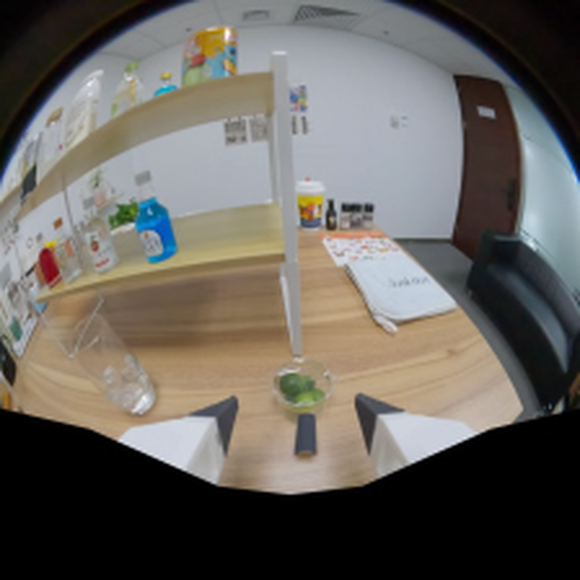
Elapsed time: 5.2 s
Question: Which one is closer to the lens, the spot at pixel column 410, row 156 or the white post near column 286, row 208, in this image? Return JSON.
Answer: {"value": "white post near column 286, row 208"}

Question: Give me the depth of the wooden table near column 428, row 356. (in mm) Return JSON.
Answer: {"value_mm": 282}

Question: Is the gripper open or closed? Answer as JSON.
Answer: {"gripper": "open"}

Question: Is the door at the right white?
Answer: No, it's dark brown.

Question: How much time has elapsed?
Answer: 5.2 s

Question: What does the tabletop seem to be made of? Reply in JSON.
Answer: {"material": "wood"}

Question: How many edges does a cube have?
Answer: 12 edges

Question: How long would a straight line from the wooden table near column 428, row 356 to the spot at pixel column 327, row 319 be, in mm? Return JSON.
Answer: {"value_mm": 174}

